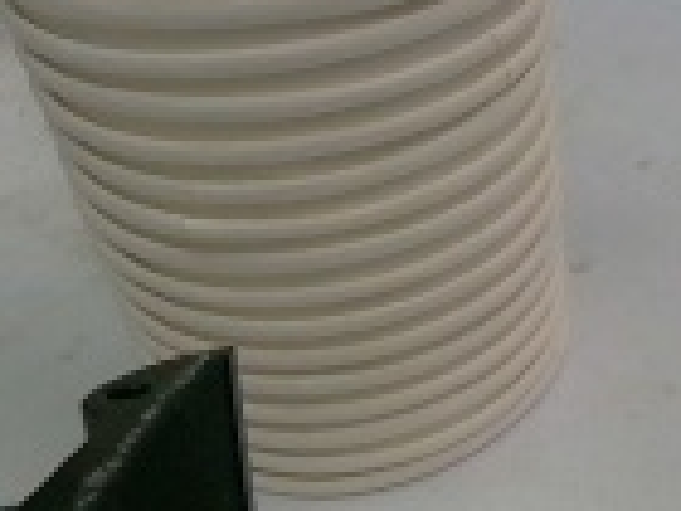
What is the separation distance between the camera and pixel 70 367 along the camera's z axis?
19.7 centimetres

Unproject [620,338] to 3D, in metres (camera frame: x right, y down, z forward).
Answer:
(0.050, 0.015, 0.183)

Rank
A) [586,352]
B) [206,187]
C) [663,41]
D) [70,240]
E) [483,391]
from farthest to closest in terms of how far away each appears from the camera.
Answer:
[663,41] > [70,240] > [586,352] > [483,391] > [206,187]

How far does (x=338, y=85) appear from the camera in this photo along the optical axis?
0.128 meters

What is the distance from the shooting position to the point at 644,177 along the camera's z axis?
221 mm

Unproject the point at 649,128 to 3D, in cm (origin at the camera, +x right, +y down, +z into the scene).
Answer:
(7.0, -2.9, 23.5)

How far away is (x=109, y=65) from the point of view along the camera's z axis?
0.132m

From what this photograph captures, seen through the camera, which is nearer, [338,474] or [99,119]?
[99,119]

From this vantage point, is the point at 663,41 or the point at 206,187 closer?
the point at 206,187

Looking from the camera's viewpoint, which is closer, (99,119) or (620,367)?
(99,119)

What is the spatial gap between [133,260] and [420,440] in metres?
0.048

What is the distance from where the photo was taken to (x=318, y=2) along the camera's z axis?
0.121 meters

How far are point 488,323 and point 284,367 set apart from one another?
1.16 inches

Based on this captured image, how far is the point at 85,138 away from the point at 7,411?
0.218 feet

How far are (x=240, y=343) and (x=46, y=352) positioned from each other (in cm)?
6.3

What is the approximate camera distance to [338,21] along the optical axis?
0.406 ft

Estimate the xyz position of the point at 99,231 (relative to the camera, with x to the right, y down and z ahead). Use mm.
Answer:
(-32, -3, 158)

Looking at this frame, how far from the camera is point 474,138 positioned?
13.6cm

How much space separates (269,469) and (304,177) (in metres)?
0.052

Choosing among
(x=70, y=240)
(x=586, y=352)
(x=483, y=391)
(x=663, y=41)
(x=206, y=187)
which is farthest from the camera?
(x=663, y=41)

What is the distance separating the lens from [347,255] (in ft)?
0.458

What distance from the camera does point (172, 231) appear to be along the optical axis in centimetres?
14.3
